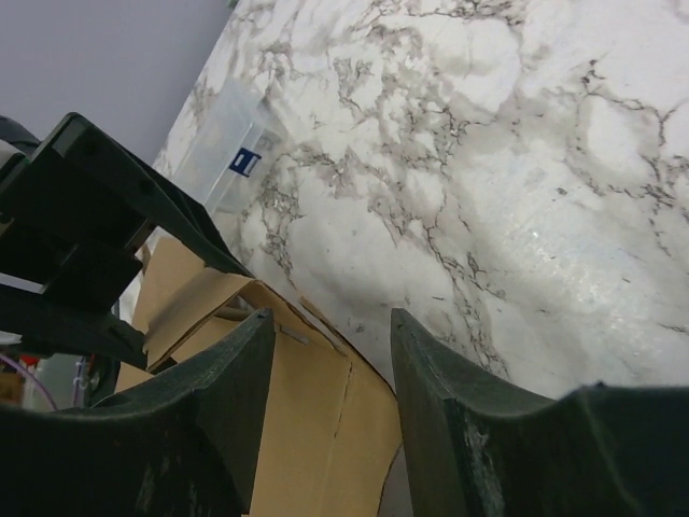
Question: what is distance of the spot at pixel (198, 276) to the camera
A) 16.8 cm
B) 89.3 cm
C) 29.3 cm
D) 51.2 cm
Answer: C

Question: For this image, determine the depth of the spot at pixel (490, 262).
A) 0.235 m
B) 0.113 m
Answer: A

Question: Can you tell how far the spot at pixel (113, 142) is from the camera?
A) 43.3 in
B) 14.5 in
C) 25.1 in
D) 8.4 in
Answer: D

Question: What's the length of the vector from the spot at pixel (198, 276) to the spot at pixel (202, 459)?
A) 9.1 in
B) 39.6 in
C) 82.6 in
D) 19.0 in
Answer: A

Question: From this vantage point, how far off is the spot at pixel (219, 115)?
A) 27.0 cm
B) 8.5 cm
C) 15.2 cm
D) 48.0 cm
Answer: D

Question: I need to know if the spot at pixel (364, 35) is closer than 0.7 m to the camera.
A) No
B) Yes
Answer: B

